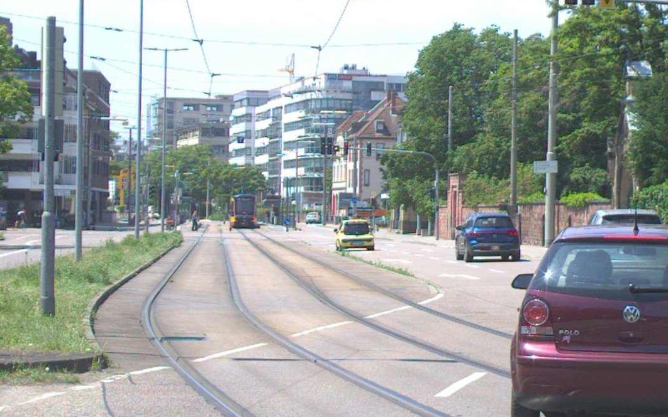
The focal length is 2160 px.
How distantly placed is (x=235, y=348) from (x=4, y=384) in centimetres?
574

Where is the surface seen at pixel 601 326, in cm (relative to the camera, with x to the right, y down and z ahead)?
(166, 73, 1339)

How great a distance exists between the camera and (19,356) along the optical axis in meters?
19.4

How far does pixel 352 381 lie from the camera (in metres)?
19.2

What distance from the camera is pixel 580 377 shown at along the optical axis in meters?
13.3

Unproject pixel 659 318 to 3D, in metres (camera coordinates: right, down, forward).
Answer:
(2.02, 0.68, 13.33)

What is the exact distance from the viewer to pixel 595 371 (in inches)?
525

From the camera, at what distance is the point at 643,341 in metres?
13.3

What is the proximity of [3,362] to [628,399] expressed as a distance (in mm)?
7447

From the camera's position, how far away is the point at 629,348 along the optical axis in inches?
526

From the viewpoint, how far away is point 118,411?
16135 millimetres

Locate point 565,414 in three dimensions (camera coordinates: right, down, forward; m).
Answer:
(1.44, 1.28, 13.43)

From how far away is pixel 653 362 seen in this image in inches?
523

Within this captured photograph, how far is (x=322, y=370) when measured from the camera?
2068 cm

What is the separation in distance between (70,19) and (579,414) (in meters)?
13.7
